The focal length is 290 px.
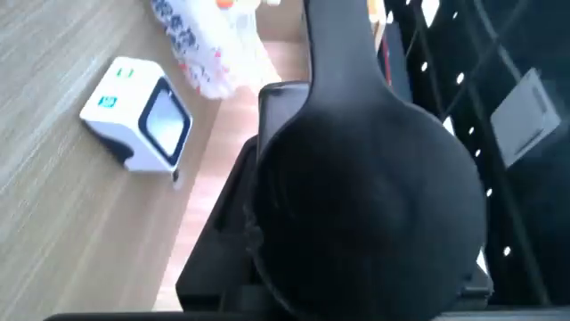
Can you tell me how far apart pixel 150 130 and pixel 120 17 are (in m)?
0.151

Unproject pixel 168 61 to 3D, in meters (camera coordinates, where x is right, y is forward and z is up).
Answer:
(-0.197, 0.493, 0.166)

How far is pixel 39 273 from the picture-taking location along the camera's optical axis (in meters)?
0.286

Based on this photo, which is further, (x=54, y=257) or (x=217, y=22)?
(x=217, y=22)

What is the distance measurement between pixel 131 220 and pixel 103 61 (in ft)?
0.766

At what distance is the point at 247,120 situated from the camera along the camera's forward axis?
0.727m

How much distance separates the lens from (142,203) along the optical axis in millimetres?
468

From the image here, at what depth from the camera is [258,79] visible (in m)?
0.591

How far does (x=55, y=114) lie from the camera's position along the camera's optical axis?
0.926ft

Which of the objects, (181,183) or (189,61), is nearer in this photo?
(189,61)

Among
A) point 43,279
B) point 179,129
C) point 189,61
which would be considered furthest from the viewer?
point 189,61

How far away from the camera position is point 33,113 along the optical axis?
259 millimetres

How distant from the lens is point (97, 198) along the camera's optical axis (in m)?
0.359

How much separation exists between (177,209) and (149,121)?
0.956ft

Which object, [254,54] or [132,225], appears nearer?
[132,225]

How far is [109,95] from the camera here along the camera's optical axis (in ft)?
1.028

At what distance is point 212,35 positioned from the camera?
0.430m

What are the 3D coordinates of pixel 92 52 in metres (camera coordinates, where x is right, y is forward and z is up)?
(-0.214, 0.320, 0.118)

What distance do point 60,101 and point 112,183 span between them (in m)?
0.135

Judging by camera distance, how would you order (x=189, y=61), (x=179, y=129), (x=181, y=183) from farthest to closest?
(x=181, y=183)
(x=189, y=61)
(x=179, y=129)

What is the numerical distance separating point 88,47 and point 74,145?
4.26 inches

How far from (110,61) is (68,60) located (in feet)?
0.217

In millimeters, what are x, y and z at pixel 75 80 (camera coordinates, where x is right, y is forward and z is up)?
(-219, 301, 81)
